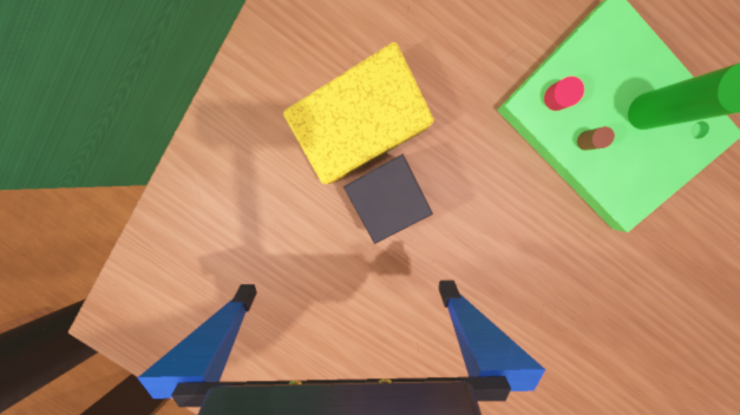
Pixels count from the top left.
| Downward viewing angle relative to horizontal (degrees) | 84 |
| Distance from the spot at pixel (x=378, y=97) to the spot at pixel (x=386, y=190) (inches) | 2.4 |
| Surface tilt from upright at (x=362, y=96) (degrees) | 90 |
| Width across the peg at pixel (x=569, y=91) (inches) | 0.7 |
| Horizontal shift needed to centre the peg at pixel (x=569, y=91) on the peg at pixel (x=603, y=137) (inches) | 1.5 |
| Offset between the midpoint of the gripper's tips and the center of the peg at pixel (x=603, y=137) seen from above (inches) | 7.4 |
